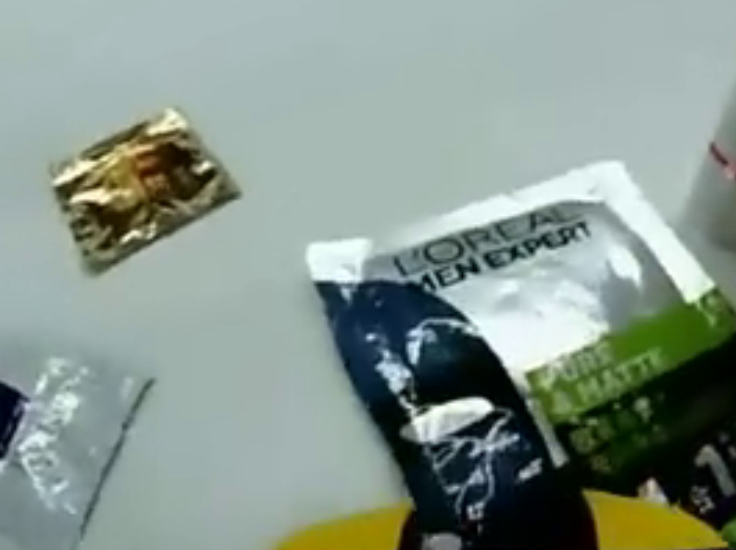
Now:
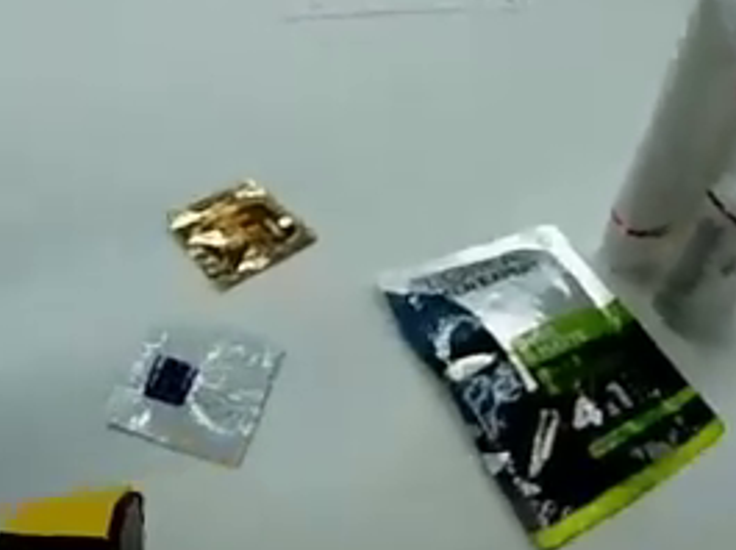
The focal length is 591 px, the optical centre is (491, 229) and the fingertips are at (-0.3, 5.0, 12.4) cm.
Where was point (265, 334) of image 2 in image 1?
[132, 349]
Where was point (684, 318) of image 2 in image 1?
out of view
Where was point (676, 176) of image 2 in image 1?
out of view
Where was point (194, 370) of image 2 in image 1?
[24, 403]
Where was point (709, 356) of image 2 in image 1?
out of view
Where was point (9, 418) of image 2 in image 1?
out of view
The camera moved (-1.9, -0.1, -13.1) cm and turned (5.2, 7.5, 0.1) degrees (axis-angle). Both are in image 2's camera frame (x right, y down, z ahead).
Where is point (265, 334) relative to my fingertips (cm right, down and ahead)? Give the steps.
Match in image 1: (132, 349)
Lens distortion: too large to triangulate
Depth ≈ 26.3 cm
Right of the camera ≈ -10.8 cm
Down from the camera ≈ 5.0 cm
Offset = (right, down, depth) − fingertips = (-10.8, 5.0, 26.3) − (-0.3, 5.0, 12.4) = (-10.5, 0.0, 13.9) cm
Between the fingers? no
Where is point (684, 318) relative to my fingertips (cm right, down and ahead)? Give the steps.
Match in image 1: out of view, so can't triangulate
Depth ≈ 31.9 cm
Right of the camera ≈ 10.9 cm
Down from the camera ≈ 5.0 cm
Offset = (right, down, depth) − fingertips = (10.9, 5.0, 31.9) − (-0.3, 5.0, 12.4) = (11.2, 0.0, 19.5) cm
Between the fingers? no
